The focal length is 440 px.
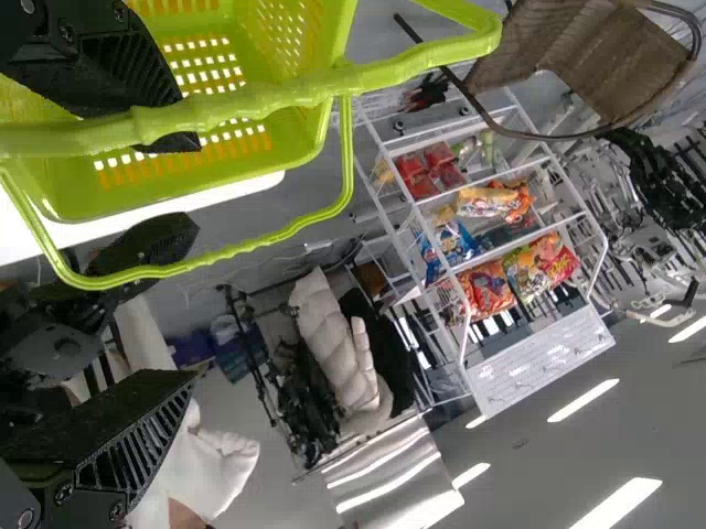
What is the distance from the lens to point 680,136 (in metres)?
5.81

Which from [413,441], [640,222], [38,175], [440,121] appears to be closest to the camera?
[38,175]

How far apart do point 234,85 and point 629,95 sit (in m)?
1.55

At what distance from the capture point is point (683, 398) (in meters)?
4.47

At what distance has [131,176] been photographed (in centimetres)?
40.4

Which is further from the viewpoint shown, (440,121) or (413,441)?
(413,441)

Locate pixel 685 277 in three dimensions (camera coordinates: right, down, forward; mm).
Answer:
(2492, 126, 3204)

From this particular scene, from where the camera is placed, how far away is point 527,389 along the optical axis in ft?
5.48

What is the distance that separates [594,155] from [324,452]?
11.224 ft

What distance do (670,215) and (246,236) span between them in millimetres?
3315

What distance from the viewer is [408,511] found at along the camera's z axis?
3595 millimetres

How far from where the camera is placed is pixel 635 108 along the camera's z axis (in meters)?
1.50

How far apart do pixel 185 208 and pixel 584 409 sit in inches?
243.75

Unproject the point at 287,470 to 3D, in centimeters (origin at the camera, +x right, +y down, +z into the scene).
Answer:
(-55.2, 179.2, 367.6)

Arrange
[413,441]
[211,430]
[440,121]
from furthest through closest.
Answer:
[413,441]
[440,121]
[211,430]

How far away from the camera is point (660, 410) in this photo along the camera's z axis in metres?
4.45

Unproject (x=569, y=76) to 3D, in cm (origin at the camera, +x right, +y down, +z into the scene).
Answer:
(79.8, -67.6, 157.6)

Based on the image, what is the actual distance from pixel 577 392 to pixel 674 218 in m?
3.85

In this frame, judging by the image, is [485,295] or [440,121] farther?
[440,121]

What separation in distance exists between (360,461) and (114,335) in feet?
7.50

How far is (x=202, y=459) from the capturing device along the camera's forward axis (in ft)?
6.40

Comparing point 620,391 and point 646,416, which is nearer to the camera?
point 646,416

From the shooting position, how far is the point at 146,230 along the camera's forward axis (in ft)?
1.27
